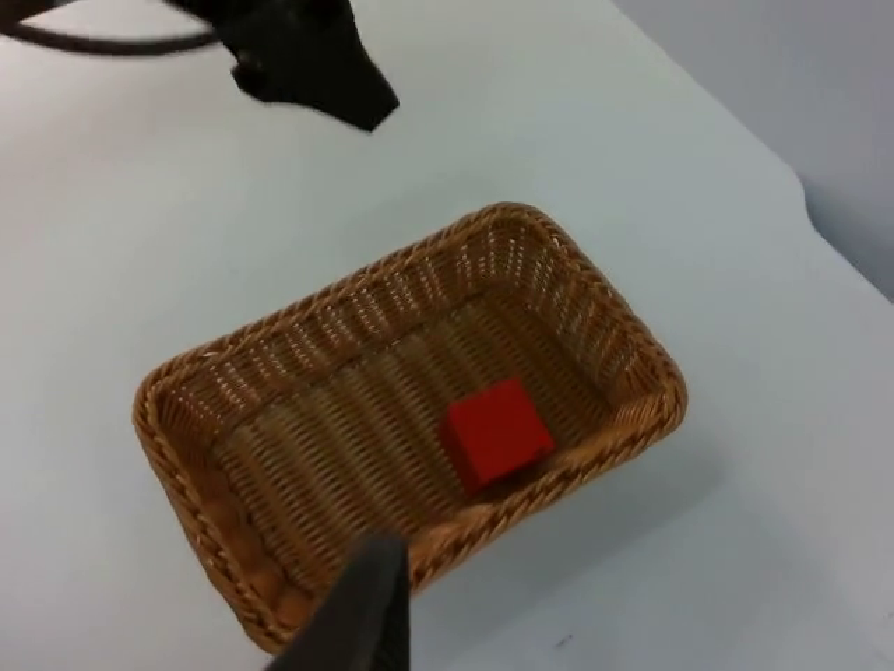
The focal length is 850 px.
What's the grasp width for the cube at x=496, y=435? approximately 58 millimetres
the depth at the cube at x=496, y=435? approximately 499 millimetres
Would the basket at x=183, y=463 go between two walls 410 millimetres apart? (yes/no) yes
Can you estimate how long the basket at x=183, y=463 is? approximately 299 millimetres
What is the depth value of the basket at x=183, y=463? approximately 482 millimetres
